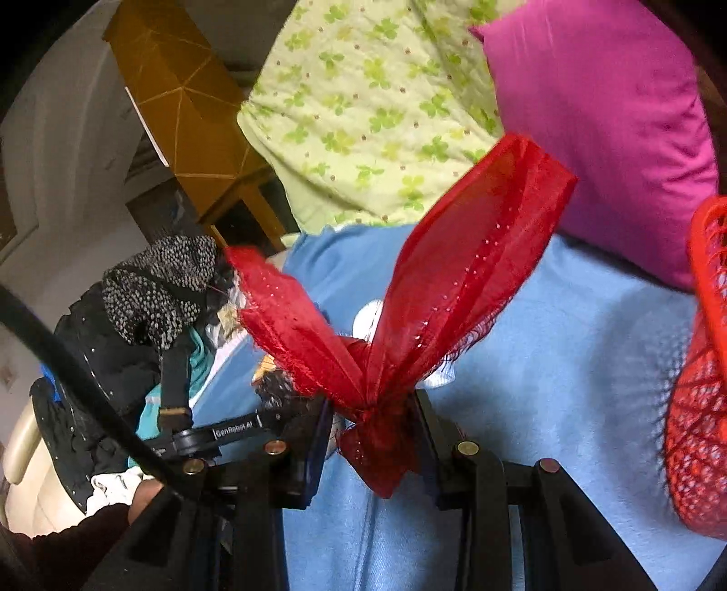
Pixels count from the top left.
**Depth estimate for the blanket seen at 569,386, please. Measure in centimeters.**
Roughly 17.7 cm.

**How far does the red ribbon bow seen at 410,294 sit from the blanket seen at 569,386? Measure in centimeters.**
They're about 17.6 cm apart.

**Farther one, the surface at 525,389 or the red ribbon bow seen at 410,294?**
The surface at 525,389 sits farther back.

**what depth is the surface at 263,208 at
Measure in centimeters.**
It's about 102.8 cm away.

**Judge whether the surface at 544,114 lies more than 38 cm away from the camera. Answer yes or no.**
no

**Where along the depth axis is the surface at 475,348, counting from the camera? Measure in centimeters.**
Approximately 26.1 cm.

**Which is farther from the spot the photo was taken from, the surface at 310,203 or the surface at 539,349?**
That would be the surface at 310,203.

